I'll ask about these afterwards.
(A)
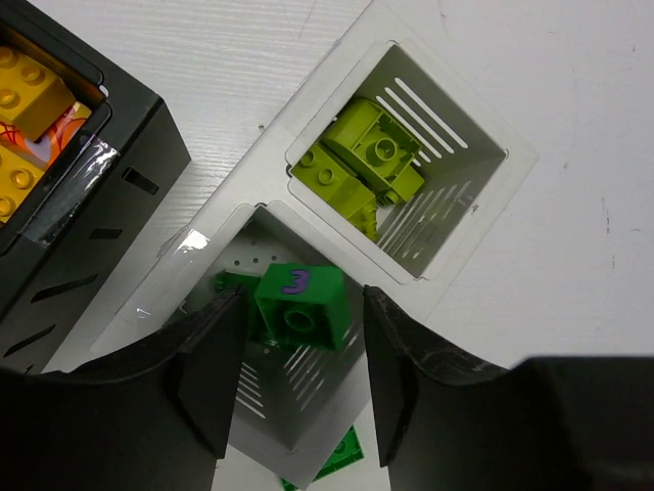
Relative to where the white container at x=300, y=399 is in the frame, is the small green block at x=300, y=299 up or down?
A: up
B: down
A

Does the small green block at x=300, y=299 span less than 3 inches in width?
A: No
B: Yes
B

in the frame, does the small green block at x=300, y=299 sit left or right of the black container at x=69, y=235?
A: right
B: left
A

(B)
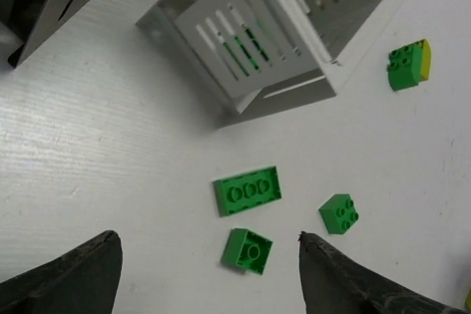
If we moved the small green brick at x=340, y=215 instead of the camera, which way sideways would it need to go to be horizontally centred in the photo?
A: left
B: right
A

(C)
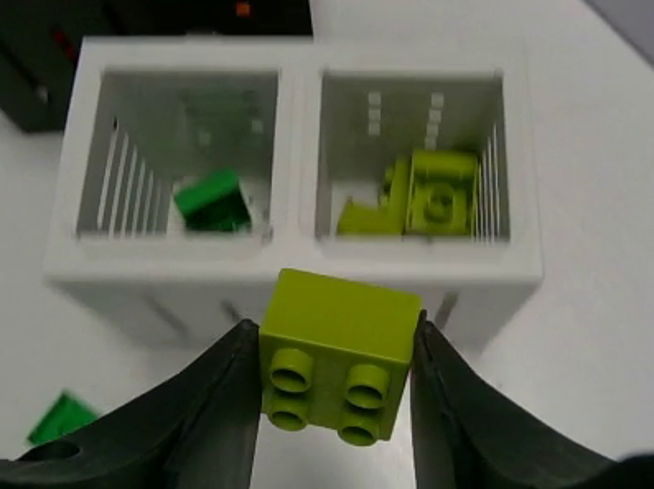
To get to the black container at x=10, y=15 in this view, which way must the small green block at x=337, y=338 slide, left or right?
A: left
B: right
A

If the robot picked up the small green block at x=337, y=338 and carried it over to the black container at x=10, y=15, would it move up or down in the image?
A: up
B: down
A

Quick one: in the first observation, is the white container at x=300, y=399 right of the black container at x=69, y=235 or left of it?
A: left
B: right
B

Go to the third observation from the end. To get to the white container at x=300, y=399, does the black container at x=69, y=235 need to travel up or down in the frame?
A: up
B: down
B

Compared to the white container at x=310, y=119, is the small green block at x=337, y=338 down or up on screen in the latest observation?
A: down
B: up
A

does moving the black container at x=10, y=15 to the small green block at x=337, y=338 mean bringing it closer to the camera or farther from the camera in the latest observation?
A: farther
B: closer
B

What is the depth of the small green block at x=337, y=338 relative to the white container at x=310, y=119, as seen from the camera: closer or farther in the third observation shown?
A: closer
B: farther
A

